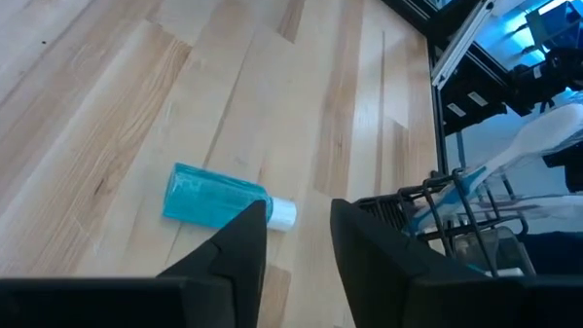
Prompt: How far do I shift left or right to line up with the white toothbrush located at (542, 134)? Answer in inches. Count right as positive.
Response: 4.8

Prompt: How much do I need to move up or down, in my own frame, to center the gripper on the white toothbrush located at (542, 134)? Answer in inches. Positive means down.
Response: -0.5

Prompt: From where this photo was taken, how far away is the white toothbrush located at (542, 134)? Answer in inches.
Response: 6.0

